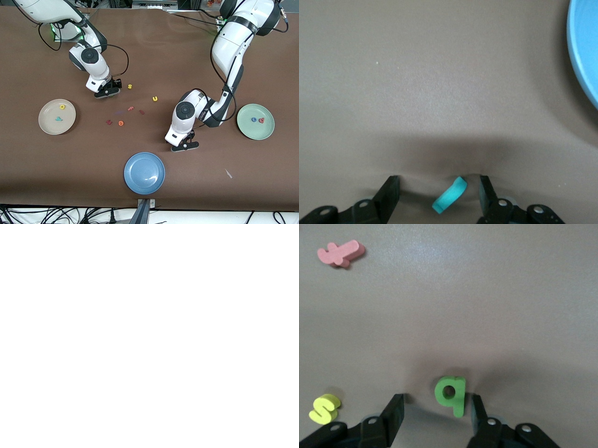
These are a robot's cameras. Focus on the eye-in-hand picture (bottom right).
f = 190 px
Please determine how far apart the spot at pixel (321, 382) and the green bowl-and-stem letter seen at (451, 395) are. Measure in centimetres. About 11.7 cm, straight-line.
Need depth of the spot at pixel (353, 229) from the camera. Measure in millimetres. Approximately 149 mm.
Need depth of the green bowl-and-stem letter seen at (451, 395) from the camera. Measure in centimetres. The green bowl-and-stem letter seen at (451, 395) sits about 15.6 cm away.
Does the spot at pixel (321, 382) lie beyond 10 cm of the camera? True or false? True
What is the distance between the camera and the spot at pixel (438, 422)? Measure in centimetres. The depth is 16.1 cm.
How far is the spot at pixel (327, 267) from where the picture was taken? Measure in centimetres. Roughly 15.4 cm.
